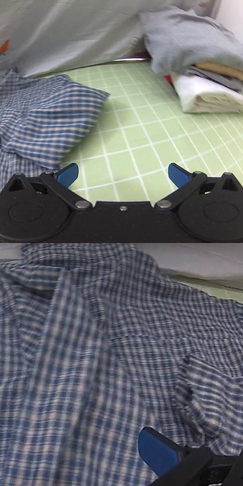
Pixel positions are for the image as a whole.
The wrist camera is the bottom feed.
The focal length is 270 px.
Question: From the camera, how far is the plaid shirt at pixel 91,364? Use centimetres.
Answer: about 23 cm

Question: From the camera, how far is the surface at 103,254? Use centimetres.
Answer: about 35 cm

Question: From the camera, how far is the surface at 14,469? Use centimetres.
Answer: about 17 cm

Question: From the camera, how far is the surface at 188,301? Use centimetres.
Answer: about 38 cm

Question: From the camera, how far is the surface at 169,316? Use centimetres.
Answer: about 35 cm

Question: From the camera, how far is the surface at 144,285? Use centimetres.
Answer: about 36 cm

